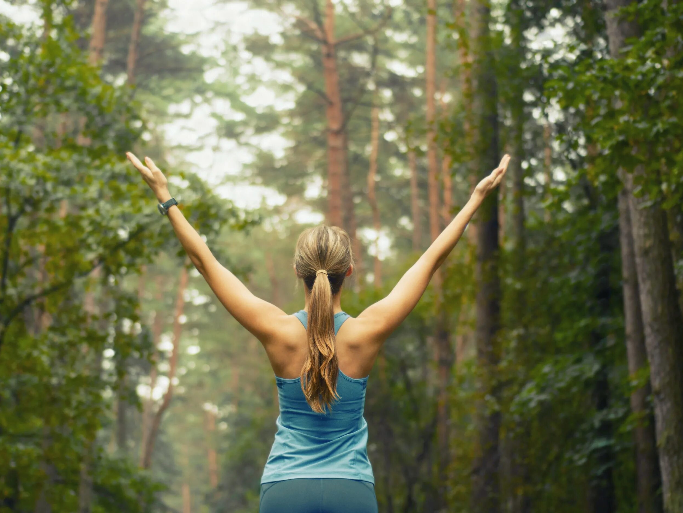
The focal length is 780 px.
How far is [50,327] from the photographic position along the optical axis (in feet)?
34.1

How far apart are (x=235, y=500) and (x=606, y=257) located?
964 inches

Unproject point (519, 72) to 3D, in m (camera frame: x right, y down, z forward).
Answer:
(2.69, -2.78, 11.90)

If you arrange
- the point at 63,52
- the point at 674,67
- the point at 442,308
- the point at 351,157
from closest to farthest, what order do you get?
the point at 674,67 → the point at 63,52 → the point at 442,308 → the point at 351,157

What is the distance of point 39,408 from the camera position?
1093 cm

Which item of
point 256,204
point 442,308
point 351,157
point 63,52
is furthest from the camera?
point 351,157

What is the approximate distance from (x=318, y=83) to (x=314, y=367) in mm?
24421

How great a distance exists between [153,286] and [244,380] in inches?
330

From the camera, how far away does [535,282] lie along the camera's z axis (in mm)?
12986

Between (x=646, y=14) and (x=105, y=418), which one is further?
(x=105, y=418)

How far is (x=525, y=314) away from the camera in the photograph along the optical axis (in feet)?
42.6

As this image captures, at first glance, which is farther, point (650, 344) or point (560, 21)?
point (560, 21)

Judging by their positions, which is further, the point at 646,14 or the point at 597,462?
the point at 597,462

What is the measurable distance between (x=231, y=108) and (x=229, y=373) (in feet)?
65.3

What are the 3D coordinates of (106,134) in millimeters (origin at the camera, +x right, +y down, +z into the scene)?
(-3437, -1784, 11419)

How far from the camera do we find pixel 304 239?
2.69 metres

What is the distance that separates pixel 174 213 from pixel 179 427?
62.9m

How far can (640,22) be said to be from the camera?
7.50m

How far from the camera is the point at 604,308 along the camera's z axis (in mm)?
12208

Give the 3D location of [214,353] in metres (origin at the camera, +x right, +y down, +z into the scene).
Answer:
(-6.66, 5.04, 40.92)

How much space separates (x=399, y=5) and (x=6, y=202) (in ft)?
48.7

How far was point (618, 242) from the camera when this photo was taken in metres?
12.1

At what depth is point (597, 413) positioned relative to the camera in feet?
36.3
